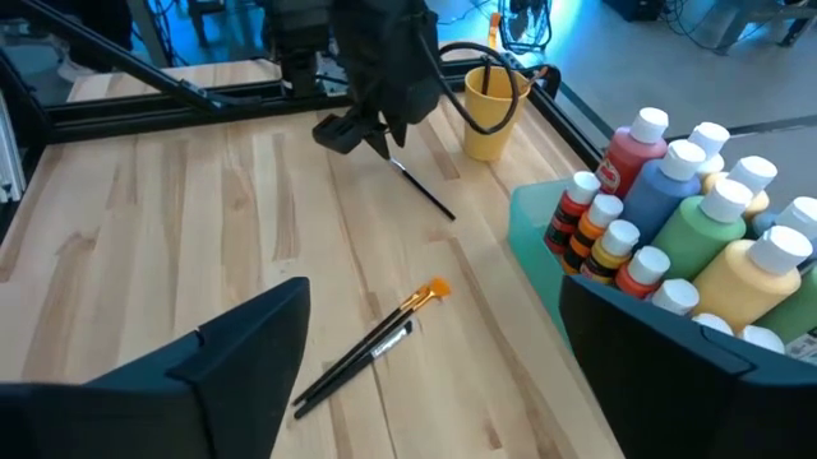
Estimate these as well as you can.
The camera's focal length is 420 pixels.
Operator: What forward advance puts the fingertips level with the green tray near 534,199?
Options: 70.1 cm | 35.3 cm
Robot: 35.3 cm
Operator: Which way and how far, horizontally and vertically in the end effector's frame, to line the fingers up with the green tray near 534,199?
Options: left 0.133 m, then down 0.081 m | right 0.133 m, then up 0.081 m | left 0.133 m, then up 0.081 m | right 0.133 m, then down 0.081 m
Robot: right 0.133 m, then down 0.081 m
